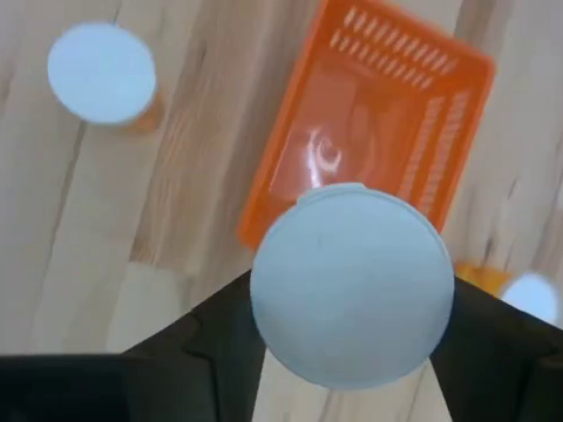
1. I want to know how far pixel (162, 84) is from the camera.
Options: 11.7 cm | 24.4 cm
24.4 cm
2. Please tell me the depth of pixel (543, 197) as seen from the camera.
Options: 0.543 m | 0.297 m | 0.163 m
0.297 m
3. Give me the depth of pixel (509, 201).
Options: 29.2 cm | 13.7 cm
29.2 cm
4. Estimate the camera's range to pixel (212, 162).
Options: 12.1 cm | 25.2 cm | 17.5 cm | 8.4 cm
25.2 cm
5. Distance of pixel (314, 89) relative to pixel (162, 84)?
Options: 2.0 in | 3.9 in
3.9 in
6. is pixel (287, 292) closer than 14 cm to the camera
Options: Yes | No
Yes
